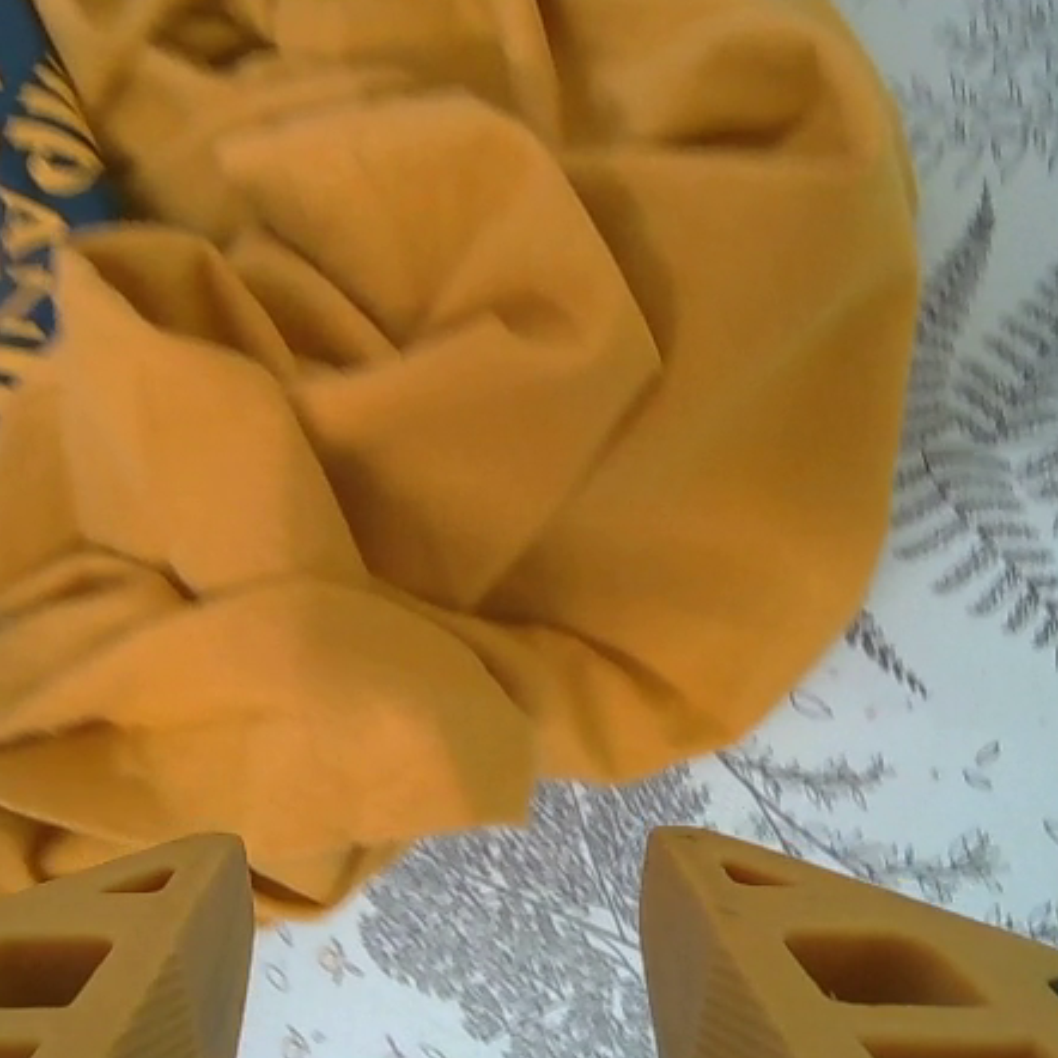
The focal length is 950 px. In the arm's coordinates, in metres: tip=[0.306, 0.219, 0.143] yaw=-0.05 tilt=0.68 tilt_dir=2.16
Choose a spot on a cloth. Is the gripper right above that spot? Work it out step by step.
Cloth: at (429, 467)
Spot straight below the gripper: (687, 728)
Offset right in the picture ~ -0.034 m
Offset up in the picture ~ 0.051 m
Picture right, in the arm's axes = (cos(yaw), sin(yaw)) = (cos(-0.05), sin(-0.05)) = (0.999, -0.050)
Picture up, in the arm's axes = (-sin(yaw), cos(yaw)) = (0.050, 0.999)
Move = offset right * picture right + offset up * picture up = -0.034 * (0.999, -0.050) + 0.051 * (0.050, 0.999) = (-0.031, 0.053) m
New position = tip + move = (0.306, 0.219) + (-0.031, 0.053) = (0.275, 0.272) m
Distance to move = sqrt((-0.031)**2 + 0.053**2) = 0.061 m
Lined up (within 0.02 m)? 0.061 >= 0.02, so no
